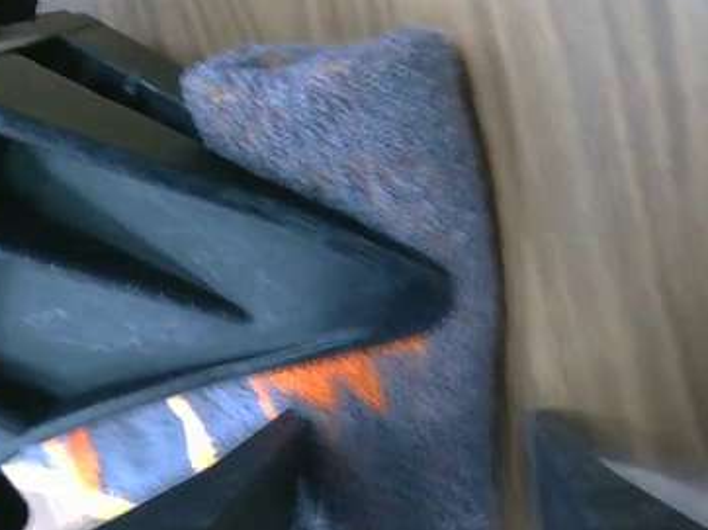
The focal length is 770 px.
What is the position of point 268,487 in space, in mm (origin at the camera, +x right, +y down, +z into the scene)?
(-12, 32, 110)

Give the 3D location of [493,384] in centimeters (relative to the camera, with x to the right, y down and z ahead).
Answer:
(2.9, 2.4, 15.2)

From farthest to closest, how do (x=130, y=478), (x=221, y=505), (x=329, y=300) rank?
(x=130, y=478)
(x=329, y=300)
(x=221, y=505)

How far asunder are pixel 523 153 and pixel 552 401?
0.158ft

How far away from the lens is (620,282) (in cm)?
12.8

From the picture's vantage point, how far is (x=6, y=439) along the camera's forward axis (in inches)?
5.14

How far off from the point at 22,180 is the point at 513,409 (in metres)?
0.096

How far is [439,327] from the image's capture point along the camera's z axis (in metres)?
0.127

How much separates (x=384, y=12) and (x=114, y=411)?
0.085 m

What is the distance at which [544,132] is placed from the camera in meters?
0.130

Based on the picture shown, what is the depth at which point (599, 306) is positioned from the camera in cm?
13.2

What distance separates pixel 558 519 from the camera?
9.8cm

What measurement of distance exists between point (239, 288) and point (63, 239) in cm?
2.7

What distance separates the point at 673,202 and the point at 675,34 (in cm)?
2.5

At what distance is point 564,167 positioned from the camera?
129 mm

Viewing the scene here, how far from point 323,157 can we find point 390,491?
0.059 m

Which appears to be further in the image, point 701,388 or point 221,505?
point 701,388

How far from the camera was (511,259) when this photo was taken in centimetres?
14.2

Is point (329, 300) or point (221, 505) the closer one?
point (221, 505)

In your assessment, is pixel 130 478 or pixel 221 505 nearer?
pixel 221 505

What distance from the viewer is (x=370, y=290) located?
0.119 m

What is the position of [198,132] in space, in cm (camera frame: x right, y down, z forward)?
(-2.5, -2.1, 13.2)

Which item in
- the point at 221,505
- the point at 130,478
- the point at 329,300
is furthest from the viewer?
the point at 130,478
